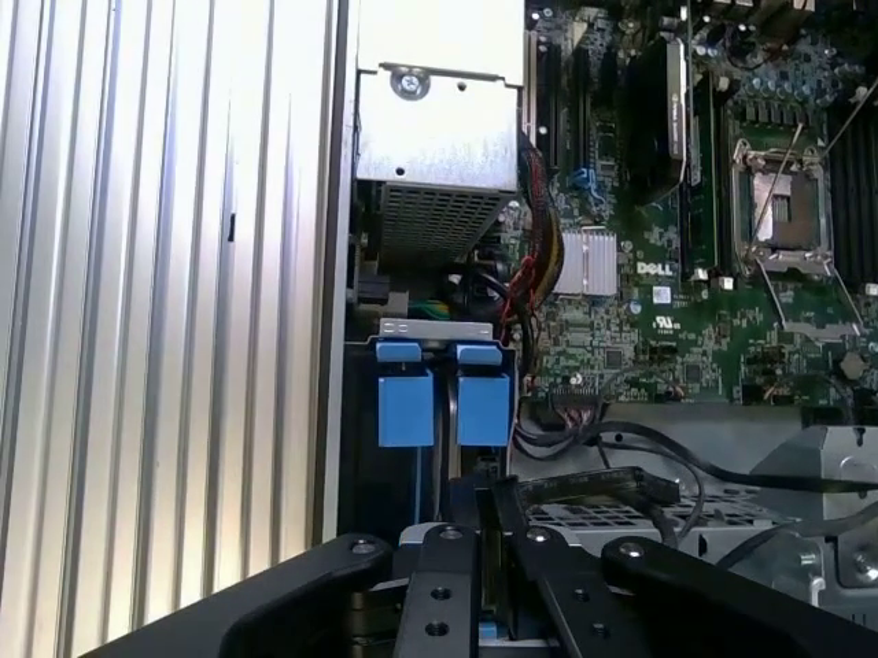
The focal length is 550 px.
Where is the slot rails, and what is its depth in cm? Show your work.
Position in the image: (435, 331)
Endpoints: (379, 327), (492, 333)
Apparent span = sqrt((492 - 379)^2 + (333 - 327)^2) = 113 px
Actual span ≈ 4.3 cm
Depth = focal length * actual span / apparent span = 550 * 4.3 / 113 = 20.9 cm
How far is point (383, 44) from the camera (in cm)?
20.6
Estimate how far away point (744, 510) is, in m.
0.316
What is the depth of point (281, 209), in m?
0.365
